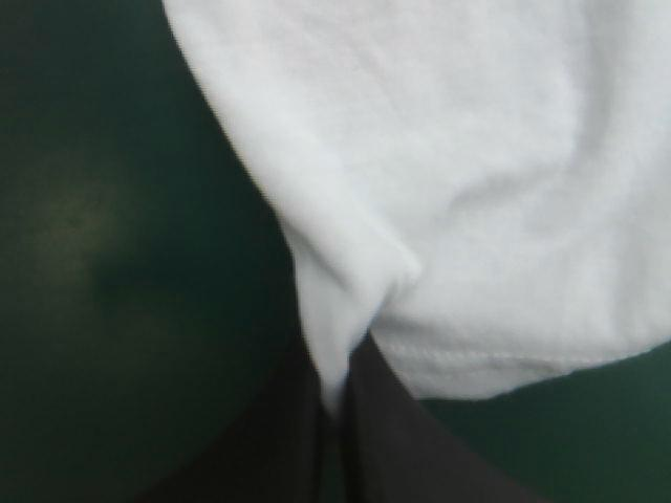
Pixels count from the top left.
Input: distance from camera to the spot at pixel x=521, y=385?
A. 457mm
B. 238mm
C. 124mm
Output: C
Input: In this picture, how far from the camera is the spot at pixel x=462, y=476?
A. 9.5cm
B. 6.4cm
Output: B
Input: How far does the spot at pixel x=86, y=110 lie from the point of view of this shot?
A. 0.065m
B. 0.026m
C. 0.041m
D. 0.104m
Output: D
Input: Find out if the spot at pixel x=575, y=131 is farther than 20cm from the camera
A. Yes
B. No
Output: B
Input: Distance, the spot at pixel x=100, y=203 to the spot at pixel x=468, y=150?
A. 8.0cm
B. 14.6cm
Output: A
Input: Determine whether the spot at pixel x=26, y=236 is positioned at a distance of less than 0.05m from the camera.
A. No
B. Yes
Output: A
